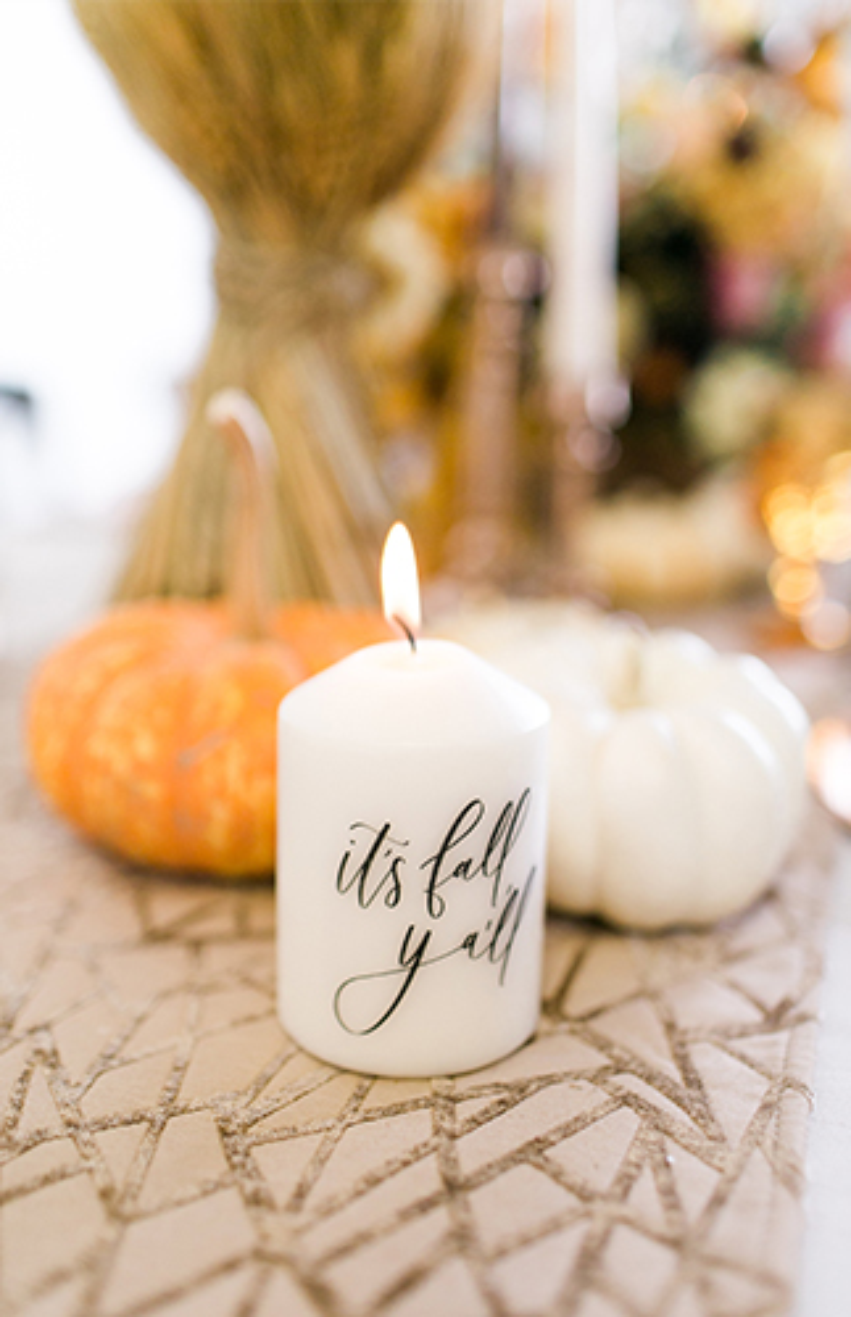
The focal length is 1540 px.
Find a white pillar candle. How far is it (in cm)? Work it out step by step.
Location: (409, 860)
Edges: (409, 612), (409, 1075)
Span in pixels = 1075 - 612 = 463 px
Physical span ≈ 8.3 cm
Distance from the camera = focal length × physical span / span in pixels = 1540 × 8.3 / 463 = 27.6 cm
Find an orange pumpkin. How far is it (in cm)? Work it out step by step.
Location: (180, 725)
Edges: (61, 812), (356, 609)
Span in pixels = √((356 - 61)² + (812 - 609)²) = 358 px
Physical span ≈ 8.1 cm
Distance from the camera = focal length × physical span / span in pixels = 1540 × 8.1 / 358 = 34.8 cm
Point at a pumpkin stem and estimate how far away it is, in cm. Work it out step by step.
Location: (246, 507)
Edges: (241, 391), (254, 638)
Span in pixels = √((254 - 241)² + (638 - 391)²) = 247 px
Physical span ≈ 5.6 cm
Distance from the camera = focal length × physical span / span in pixels = 1540 × 5.6 / 247 = 34.9 cm
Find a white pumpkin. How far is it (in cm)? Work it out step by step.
Location: (654, 765)
Edges: (546, 609), (749, 902)
Span in pixels = √((749 - 546)² + (902 - 609)²) = 356 px
Physical span ≈ 7.6 cm
Distance from the camera = focal length × physical span / span in pixels = 1540 × 7.6 / 356 = 32.9 cm
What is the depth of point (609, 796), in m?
0.323
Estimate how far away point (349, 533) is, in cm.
42.8
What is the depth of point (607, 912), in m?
0.336
